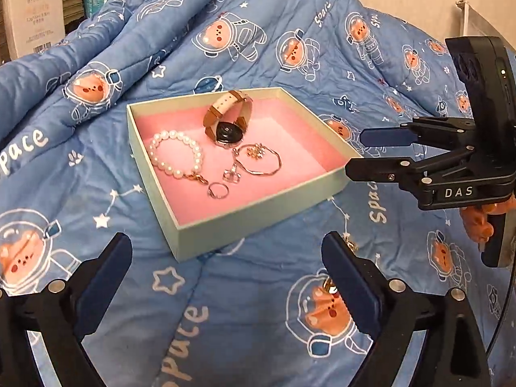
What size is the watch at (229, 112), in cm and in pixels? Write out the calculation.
Real size ≈ 6.3 cm
Opposite edges: (216, 144), (238, 91)
Size in the image = √((238 - 216)² + (144 - 91)²) = 57 px
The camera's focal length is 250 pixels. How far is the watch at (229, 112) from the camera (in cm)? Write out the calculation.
Depth = focal length × real size / size in the image = 250 × 6.3 / 57 = 27.6 cm
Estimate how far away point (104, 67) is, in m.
0.256
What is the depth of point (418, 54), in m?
0.448
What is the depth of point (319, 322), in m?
0.147
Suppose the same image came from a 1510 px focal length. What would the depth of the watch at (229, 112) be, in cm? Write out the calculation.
Depth = focal length × real size / size in the image = 1510 × 6.3 / 57 = 166.9 cm
